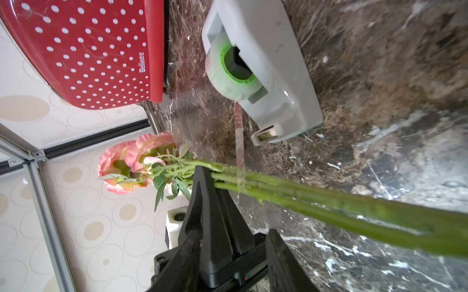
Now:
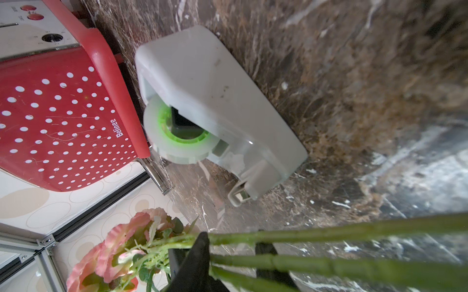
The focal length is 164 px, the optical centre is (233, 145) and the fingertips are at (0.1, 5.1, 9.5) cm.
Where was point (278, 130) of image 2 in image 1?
[308, 93]
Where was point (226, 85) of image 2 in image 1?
[281, 43]
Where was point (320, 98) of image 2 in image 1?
[349, 75]
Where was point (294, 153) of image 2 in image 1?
[315, 115]
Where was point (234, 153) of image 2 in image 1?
[269, 101]
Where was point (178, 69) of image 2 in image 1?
[251, 16]
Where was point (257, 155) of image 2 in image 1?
[287, 108]
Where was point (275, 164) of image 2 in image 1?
[299, 118]
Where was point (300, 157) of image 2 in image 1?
[317, 119]
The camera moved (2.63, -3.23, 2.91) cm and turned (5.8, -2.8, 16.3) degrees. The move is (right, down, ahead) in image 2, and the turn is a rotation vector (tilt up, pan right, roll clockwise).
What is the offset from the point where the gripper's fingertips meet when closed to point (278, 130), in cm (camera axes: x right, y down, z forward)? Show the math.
Same point in image 1: (308, 93)
Lens distortion: small, but non-square pixels can throw off triangulation
Depth ≈ 10.1 cm
Right of the camera = (x - centre x) * depth / focal length = (278 - 233) * 10.1 / 164 = 2.8 cm
Down from the camera = (y - centre y) * depth / focal length = (130 - 145) * 10.1 / 164 = -0.9 cm
Offset = (right, down, depth) - fingertips = (2.8, -0.9, 10.1) - (0.1, 5.1, 9.5) = (2.7, -6.0, 0.6) cm
Would closing now pinch that exact spot? no
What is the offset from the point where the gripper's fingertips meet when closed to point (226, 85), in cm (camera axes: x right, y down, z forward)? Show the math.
Same point in image 1: (281, 43)
Lens distortion: small
With the camera's turn undone = (281, 43) rotated by (-5.8, 2.8, -16.3) degrees = (260, 54)
Parallax in x = 260 - 226 = 34 px
Pixels from centre = 260 - 233 = 27 px
Depth = (focal length * move right - pixels from centre * move ahead) / parallax = (164 * 2.63 - 27 * 2.91) / 34 = (431.32 - 78.57) / 34 = 352.75 / 34 = 10.4 cm
Right of the camera ≈ -0.4 cm
Down from the camera ≈ -3.6 cm
Offset = (right, down, depth) - fingertips = (-0.4, -3.6, 10.4) - (0.1, 5.1, 9.5) = (-0.5, -8.7, 0.9) cm
Would closing now pinch that exact spot? no
